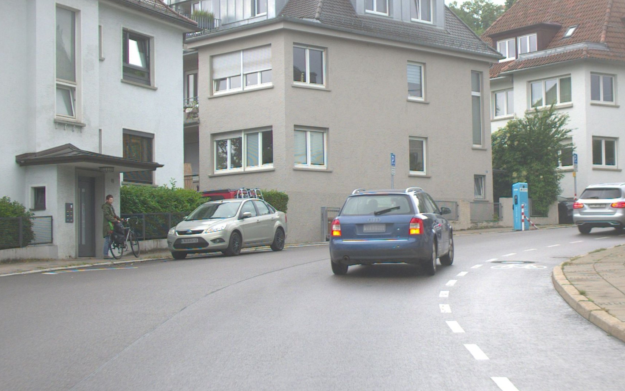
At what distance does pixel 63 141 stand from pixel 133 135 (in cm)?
395

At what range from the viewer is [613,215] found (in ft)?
114

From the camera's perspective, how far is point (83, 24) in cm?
3488

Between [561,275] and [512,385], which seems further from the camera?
[561,275]

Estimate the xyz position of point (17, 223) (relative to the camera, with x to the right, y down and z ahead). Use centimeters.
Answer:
(-720, 67, 3068)

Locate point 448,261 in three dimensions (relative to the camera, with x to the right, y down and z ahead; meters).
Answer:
(2.48, 1.20, 22.74)

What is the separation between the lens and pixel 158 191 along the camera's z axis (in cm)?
3652

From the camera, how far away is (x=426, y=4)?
169 ft

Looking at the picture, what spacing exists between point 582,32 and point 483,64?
11103 millimetres

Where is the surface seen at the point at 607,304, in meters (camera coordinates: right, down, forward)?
(3.39, 1.24, 14.39)

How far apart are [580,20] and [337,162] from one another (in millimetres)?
21752

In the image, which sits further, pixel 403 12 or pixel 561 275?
pixel 403 12

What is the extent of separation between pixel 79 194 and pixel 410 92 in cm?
2008

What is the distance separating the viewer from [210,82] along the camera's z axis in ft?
160

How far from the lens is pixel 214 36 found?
159 ft

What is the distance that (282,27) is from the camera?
45.6 meters

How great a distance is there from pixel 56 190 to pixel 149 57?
5.59 meters

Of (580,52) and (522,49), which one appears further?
(522,49)

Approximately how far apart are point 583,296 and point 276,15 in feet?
115

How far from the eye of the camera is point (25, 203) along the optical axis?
3124 centimetres

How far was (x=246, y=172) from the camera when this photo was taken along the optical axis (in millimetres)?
47313

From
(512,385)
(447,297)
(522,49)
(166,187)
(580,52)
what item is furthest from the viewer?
(522,49)

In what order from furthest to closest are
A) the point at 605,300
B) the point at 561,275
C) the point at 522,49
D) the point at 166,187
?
the point at 522,49, the point at 166,187, the point at 561,275, the point at 605,300
